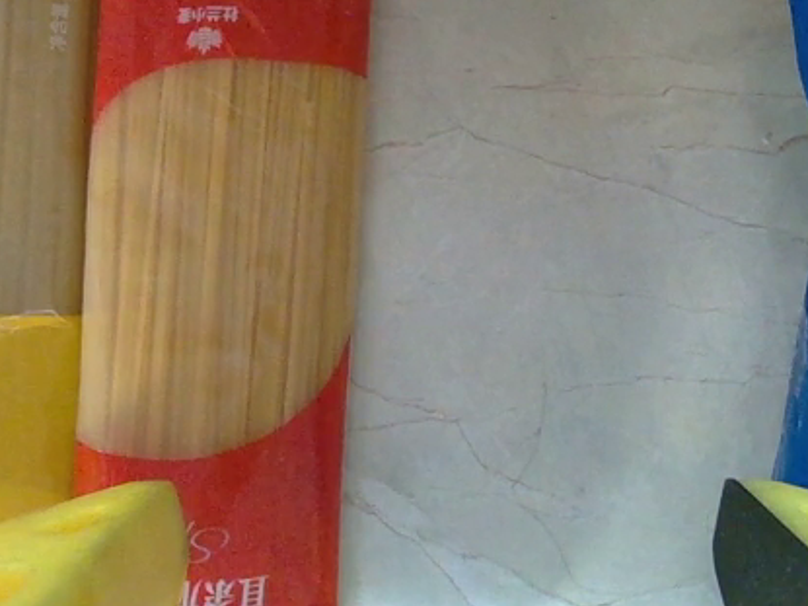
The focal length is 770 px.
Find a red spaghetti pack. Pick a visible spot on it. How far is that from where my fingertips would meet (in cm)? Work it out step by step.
Where the fingertips would meet: pixel (451, 523), depth: about 9.3 cm
Red spaghetti pack: pixel (234, 32), depth: about 21.6 cm
Ahead = object depth - fingertip depth = 21.6 - 9.3 = 12.3 cm
Right of the fingertips: about -5.9 cm
Down from the fingertips: about -9.2 cm
Straight-line distance = sqrt(ahead^2 + right^2 + down^2) = sqrt(12.3^2 + (-5.9)^2 + (-9.2)^2) = 16.5 cm
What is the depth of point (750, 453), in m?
0.205
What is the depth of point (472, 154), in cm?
22.8
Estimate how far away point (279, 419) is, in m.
0.208
